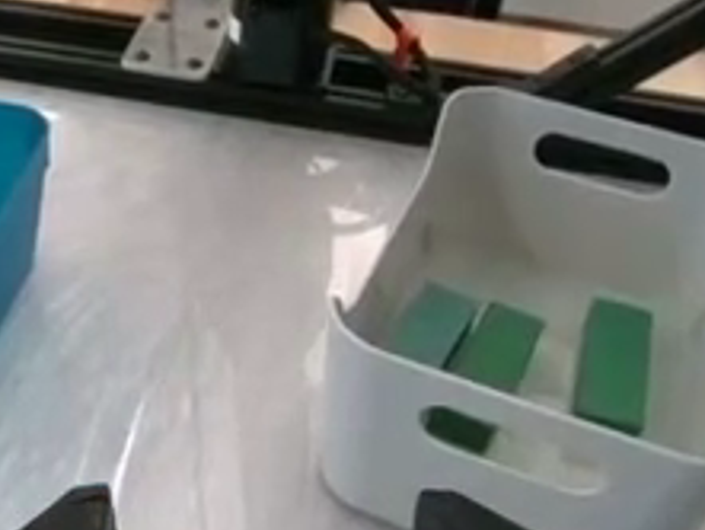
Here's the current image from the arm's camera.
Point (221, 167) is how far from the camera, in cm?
54.2
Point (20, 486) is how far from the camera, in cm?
35.8
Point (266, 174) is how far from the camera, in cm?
54.3
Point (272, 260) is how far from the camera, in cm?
48.7
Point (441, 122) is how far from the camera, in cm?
46.1
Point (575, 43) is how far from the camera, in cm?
70.8
